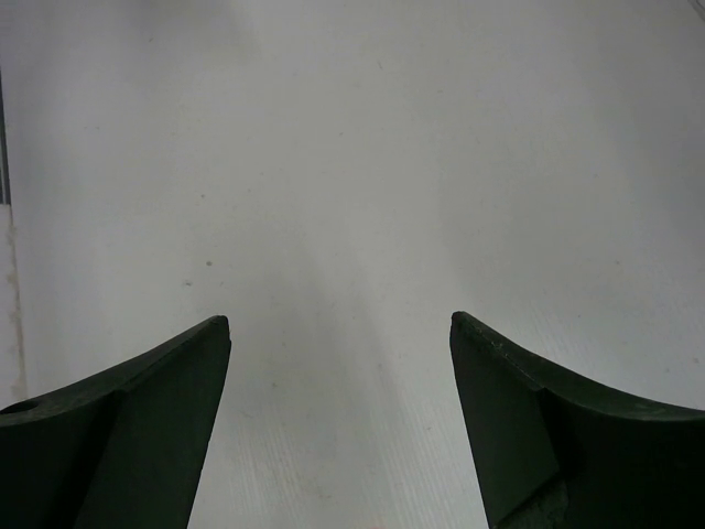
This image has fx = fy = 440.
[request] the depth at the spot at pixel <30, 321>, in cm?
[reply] 42.8
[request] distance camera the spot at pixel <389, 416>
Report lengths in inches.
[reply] 13.5
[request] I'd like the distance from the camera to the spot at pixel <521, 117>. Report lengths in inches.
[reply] 15.1
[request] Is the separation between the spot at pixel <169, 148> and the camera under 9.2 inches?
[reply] No.
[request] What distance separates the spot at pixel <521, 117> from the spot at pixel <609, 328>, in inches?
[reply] 7.6
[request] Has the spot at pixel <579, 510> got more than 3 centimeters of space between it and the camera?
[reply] Yes.
